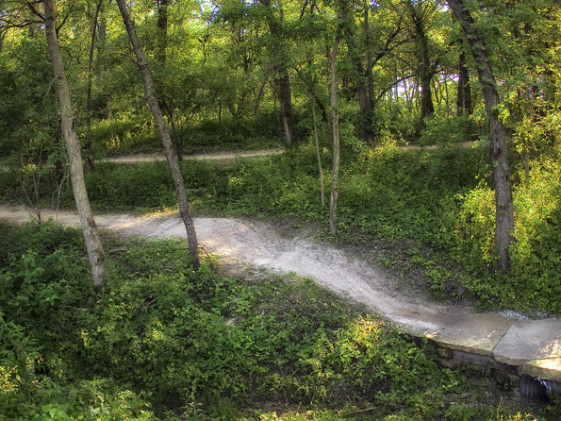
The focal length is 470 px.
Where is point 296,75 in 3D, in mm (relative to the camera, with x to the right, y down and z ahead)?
(453, -3864, 13522)

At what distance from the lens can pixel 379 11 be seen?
16402mm

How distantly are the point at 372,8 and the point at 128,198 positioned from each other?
32.0 feet

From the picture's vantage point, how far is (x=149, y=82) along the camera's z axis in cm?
950

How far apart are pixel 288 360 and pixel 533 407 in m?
3.88

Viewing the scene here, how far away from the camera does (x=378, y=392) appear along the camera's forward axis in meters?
7.77

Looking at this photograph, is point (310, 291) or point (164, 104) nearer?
point (310, 291)

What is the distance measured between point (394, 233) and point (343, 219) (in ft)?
4.80

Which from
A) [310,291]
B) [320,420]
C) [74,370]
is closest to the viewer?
[320,420]

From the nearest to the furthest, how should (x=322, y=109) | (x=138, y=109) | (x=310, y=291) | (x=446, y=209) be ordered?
(x=310, y=291) → (x=446, y=209) → (x=322, y=109) → (x=138, y=109)

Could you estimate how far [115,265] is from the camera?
1076 centimetres

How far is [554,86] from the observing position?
10585 mm

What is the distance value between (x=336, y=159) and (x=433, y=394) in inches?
246

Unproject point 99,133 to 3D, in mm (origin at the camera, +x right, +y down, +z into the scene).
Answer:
(-8089, -3433, 20729)

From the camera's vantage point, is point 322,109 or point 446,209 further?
point 322,109

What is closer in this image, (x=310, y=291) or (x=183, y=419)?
(x=183, y=419)

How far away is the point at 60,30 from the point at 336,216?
13408mm

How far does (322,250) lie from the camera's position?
11.6 metres

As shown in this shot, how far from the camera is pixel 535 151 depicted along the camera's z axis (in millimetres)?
12728

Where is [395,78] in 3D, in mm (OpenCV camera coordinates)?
(5255, -6030, 21717)

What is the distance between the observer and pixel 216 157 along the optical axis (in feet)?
59.0

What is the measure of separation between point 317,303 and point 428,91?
11.5 metres

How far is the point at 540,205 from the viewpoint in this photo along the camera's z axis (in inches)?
411
